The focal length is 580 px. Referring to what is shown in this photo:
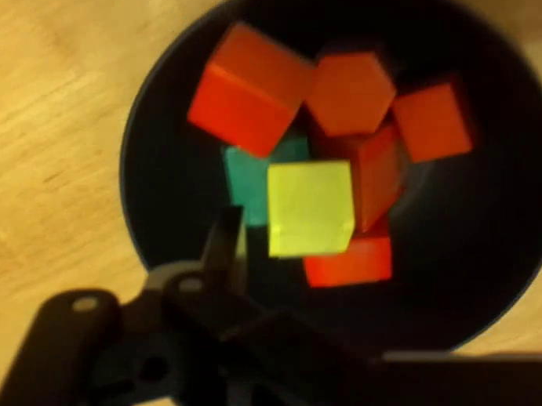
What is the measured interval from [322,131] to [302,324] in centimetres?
16.1

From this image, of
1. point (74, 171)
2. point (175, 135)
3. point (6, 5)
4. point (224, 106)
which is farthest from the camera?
point (74, 171)

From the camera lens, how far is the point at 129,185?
9.11 inches

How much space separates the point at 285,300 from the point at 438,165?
0.326 ft

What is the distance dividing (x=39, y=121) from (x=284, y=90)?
0.479 ft

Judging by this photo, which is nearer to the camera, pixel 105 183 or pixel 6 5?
pixel 6 5

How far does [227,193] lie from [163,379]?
0.173 metres

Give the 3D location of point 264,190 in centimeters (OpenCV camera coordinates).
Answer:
(-0.3, -0.5, 25.2)

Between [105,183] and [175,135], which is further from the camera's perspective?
[105,183]

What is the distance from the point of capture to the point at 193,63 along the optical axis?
22.0 cm

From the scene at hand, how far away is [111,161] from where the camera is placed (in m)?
0.299

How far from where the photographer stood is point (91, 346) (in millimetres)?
97

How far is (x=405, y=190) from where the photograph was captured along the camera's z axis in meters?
0.283

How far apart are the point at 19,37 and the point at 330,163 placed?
0.164 meters

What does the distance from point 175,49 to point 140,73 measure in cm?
8.1

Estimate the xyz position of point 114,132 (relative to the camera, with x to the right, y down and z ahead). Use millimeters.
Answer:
(-78, -36, 291)

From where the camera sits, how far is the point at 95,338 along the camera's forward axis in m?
0.100

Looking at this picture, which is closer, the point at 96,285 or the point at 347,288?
the point at 347,288

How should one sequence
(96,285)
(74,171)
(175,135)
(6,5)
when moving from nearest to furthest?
(175,135) → (6,5) → (74,171) → (96,285)

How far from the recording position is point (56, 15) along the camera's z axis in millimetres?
267

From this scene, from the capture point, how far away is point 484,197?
0.840 ft

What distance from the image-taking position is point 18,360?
9.5 cm

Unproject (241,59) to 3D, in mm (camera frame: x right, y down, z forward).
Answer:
(-10, -52, 208)
